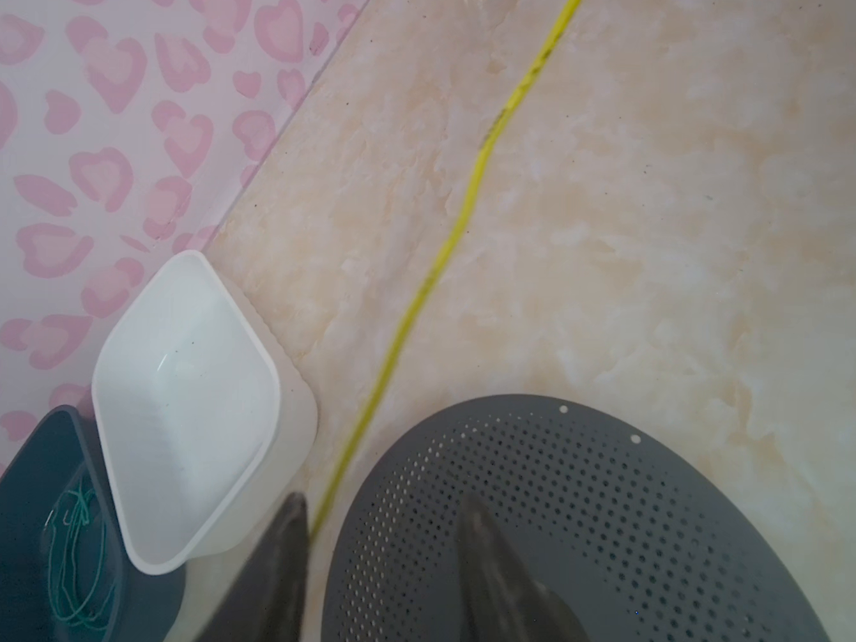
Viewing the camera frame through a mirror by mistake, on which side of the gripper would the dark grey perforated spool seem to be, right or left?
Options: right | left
left
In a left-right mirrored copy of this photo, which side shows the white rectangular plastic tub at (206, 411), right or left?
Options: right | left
right
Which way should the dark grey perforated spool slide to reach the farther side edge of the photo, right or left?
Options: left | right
left
